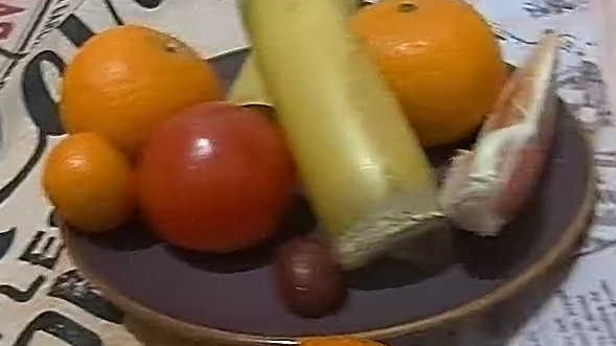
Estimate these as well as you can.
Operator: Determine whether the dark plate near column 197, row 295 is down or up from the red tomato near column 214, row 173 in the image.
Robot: Down.
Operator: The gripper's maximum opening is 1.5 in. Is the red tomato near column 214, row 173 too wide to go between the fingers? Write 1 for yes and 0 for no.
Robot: 1
